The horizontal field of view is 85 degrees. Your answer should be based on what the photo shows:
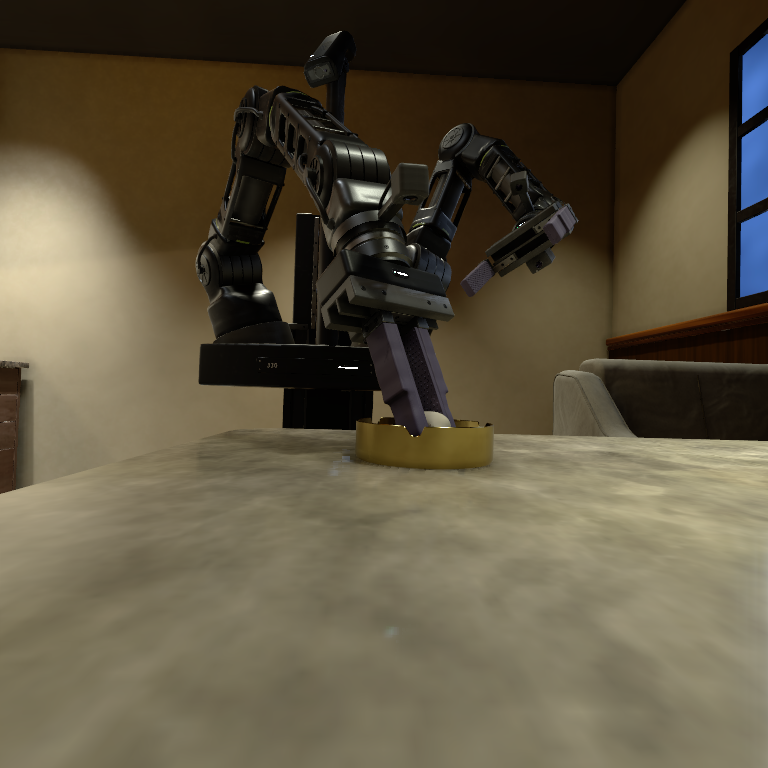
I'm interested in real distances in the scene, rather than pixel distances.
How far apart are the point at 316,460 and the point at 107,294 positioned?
8.708 feet

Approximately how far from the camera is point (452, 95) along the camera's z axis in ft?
8.221

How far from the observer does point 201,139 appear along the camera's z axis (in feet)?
7.997

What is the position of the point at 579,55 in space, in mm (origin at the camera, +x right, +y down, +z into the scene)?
(1081, -1817, 2332)

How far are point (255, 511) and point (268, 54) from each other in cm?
299.7

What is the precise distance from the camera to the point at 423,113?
98.27 inches

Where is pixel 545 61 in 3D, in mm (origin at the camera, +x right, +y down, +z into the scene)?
(912, -1821, 2380)

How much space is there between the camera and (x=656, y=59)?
2.194 meters

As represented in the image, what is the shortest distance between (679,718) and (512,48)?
2.992 meters

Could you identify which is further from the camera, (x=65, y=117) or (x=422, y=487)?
(x=65, y=117)

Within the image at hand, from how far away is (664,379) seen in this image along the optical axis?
50.70 inches

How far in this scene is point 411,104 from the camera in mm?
2494

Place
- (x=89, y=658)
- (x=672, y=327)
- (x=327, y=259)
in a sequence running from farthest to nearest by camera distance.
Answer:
(x=672, y=327) → (x=327, y=259) → (x=89, y=658)

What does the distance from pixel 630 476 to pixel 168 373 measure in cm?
254.4

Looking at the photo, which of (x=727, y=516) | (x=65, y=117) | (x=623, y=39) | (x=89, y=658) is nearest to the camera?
(x=89, y=658)

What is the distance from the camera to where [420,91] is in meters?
2.498

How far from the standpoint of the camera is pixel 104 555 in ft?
0.394

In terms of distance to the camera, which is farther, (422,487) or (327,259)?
(327,259)

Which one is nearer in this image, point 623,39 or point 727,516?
point 727,516

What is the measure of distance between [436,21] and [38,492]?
2757 mm

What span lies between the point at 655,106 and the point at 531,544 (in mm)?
2880

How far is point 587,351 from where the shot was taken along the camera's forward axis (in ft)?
8.224

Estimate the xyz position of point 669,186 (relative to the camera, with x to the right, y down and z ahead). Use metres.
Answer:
(1.401, -0.969, 2.069)
